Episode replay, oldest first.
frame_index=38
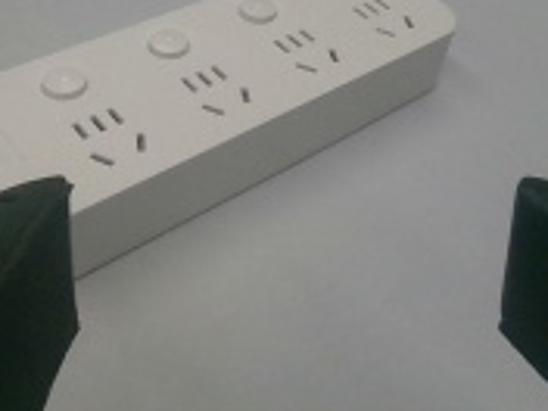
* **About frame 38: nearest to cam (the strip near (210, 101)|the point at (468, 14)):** the strip near (210, 101)
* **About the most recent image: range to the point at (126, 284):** 0.210m
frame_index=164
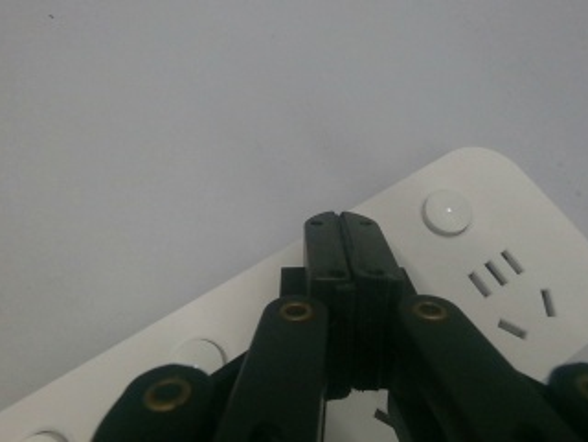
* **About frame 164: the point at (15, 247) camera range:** 0.149m
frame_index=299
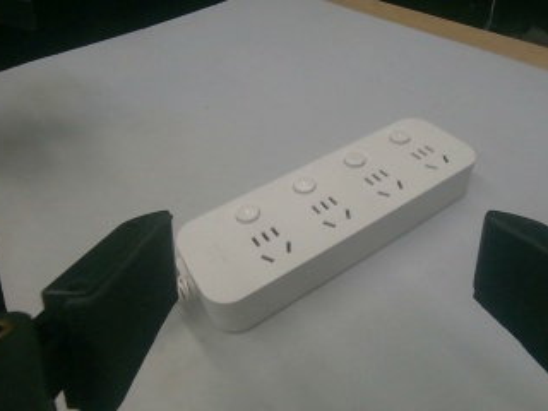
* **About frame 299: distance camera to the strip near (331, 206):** 0.227m
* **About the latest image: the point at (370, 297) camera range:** 0.217m
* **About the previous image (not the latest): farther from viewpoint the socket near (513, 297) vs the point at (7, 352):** the point at (7, 352)
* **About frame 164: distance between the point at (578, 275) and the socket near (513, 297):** 0.021m
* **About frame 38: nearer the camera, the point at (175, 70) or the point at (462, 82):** the point at (175, 70)
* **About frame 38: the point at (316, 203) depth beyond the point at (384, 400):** 0.044m
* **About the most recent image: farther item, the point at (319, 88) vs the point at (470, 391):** the point at (319, 88)
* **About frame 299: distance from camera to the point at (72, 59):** 0.500m
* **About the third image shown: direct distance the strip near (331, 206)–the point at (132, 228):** 0.159m
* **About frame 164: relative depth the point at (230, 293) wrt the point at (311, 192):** -0.048m
